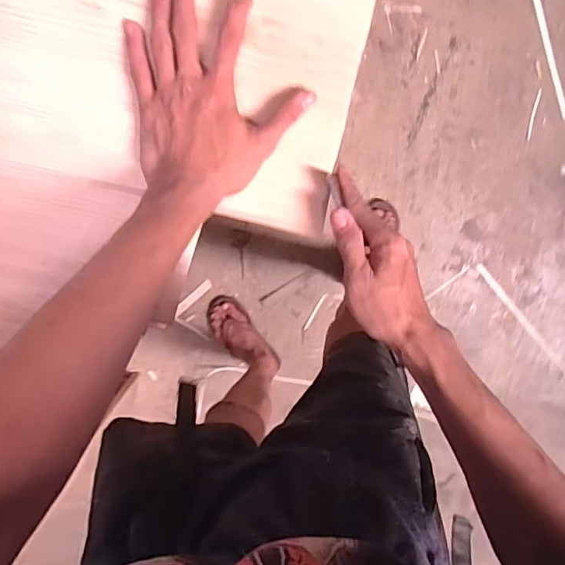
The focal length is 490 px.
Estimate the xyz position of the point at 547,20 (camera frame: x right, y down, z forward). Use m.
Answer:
(0.679, -0.672, 1.141)

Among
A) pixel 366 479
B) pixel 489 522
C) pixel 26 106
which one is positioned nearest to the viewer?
pixel 489 522

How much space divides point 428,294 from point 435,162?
0.36m

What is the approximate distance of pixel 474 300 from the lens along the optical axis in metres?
1.30

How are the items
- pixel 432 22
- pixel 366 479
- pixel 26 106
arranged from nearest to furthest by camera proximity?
pixel 26 106 → pixel 366 479 → pixel 432 22

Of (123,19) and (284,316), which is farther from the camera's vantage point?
(284,316)

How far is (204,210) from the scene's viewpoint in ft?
1.22

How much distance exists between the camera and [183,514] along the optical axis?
18.69 inches

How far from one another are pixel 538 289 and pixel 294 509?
43.92 inches

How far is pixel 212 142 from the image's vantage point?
1.223 ft

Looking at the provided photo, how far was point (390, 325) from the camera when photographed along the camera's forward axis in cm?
38.1

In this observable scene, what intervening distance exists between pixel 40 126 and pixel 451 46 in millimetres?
1083

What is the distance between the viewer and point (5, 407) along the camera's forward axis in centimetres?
25.8

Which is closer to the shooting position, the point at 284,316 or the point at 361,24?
the point at 361,24

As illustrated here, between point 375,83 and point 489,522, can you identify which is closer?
point 489,522

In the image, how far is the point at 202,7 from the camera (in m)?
0.38

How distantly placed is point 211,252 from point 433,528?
95.2 centimetres

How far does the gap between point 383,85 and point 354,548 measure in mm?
1087

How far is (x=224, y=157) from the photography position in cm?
37.6

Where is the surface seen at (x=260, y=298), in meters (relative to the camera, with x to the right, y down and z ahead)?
(-0.054, 0.038, 1.308)

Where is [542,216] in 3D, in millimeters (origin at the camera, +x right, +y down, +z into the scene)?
(702, -178, 1247)

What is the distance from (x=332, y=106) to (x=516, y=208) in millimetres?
1035

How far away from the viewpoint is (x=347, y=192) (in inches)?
16.26
